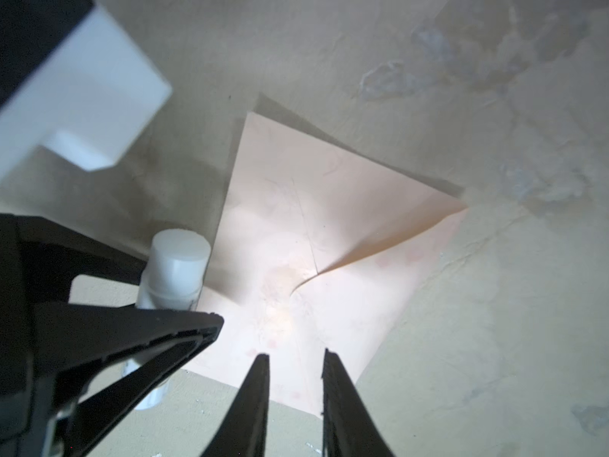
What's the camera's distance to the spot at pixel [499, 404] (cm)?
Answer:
~17.7 centimetres
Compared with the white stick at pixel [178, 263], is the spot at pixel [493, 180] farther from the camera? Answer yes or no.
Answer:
Yes
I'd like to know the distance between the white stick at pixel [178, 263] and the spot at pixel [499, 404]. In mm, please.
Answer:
~219 millimetres
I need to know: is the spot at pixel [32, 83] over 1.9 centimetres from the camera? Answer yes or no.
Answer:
Yes
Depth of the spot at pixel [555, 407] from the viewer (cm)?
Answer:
~17.7 centimetres
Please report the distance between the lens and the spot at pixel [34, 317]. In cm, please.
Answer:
~6.8 centimetres
